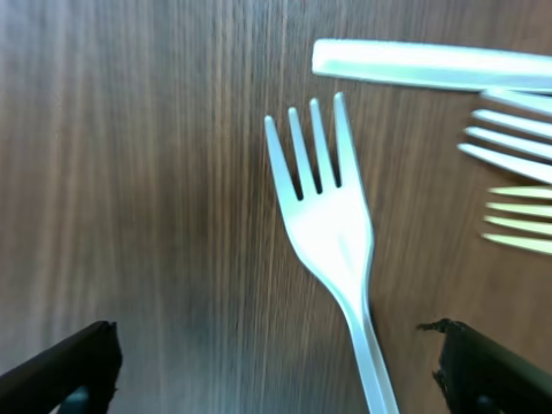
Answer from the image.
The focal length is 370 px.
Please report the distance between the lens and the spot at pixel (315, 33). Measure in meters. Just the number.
0.110

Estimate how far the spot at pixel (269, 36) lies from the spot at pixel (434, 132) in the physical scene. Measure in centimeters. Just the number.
6.0

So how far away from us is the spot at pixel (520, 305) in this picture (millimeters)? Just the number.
139

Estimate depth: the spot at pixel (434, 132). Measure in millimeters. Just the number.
120

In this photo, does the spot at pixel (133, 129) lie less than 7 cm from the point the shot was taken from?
Nope.

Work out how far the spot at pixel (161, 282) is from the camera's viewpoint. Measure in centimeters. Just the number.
12.6

